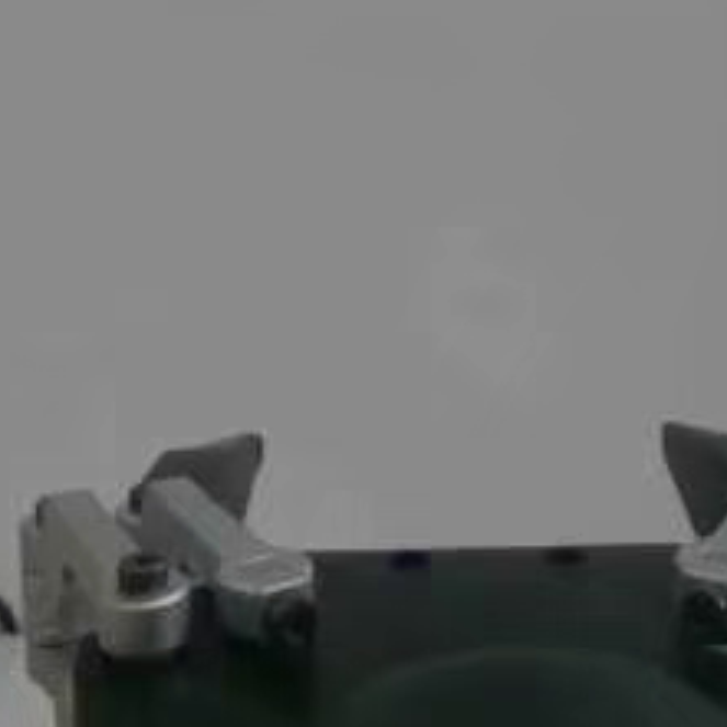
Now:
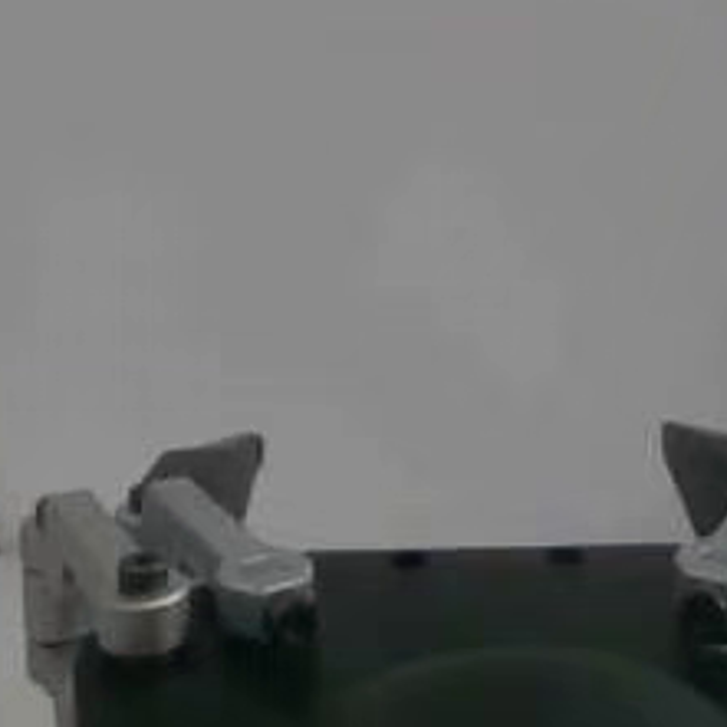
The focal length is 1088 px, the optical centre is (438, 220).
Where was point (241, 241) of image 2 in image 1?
[268, 310]
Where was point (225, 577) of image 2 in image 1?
on the gripper
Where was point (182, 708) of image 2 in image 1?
on the gripper
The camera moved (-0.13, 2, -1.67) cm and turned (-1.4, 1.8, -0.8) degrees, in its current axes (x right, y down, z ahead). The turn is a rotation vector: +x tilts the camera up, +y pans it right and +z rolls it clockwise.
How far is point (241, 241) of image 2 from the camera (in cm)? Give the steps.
Match in image 1: (268, 310)
Lens distortion: small
Without the rotation = (268, 310) rotated by (1.4, -1.8, 0.8) degrees = (232, 281)
Shift in y = 281 - 241 = 40 px
Pixels from centre = 281 - 220 = 61 px
Depth = (focal length * move down - pixels from centre * move ahead) / shift = (1088 * 2 - 61 * (-1.67)) / 40 = (2176 - (-101.87)) / 40 = 2277.87 / 40 = 56.9 cm
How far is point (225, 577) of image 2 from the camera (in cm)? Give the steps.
Match in image 1: it moves with the camera, so can't triangulate
Depth by eye: about 15.3 cm
